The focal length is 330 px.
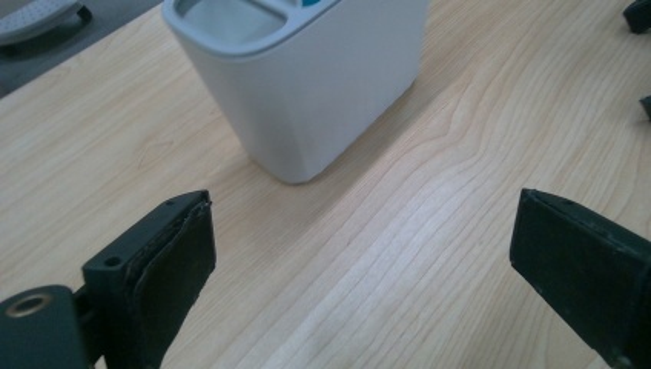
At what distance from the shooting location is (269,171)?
229 mm

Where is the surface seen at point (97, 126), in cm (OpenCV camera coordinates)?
(-19.6, -5.0, 28.4)

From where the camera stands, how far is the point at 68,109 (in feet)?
0.984

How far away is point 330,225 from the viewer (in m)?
0.211

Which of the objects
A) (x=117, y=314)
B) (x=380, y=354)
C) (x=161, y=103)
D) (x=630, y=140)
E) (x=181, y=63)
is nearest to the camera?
(x=117, y=314)

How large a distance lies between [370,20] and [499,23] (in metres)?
0.184

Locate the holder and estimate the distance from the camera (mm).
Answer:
[300, 76], 156 mm

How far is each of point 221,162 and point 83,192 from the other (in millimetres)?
108

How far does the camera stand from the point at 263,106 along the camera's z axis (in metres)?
0.165

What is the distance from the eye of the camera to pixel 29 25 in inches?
53.26

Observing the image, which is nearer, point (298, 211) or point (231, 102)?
point (231, 102)

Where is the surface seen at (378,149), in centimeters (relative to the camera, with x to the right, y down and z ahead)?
(3.7, -2.5, 23.6)

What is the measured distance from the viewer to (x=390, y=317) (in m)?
0.179

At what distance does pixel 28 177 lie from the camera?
0.867 ft

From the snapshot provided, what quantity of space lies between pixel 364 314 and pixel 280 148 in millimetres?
104

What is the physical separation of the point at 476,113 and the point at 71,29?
186.0cm

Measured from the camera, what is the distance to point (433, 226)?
0.203m

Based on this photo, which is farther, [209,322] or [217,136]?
[217,136]
